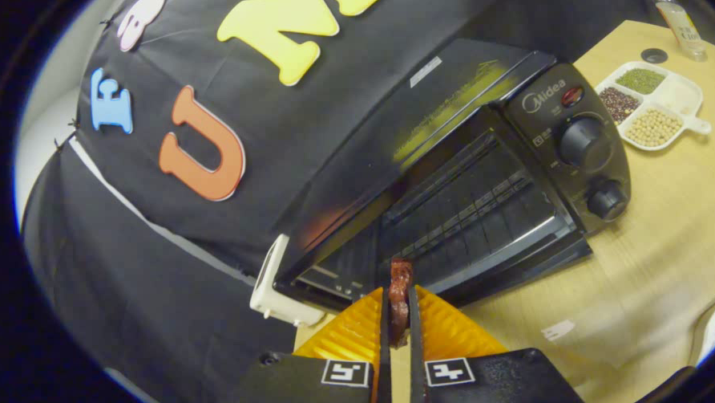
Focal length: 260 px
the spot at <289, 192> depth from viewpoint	26.6 inches.
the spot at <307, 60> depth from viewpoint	18.6 inches.
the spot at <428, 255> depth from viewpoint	12.1 inches.
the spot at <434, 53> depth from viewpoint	16.4 inches.
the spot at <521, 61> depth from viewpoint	4.3 inches.
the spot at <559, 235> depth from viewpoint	7.1 inches.
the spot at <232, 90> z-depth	20.7 inches.
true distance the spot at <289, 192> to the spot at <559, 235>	24.3 inches.
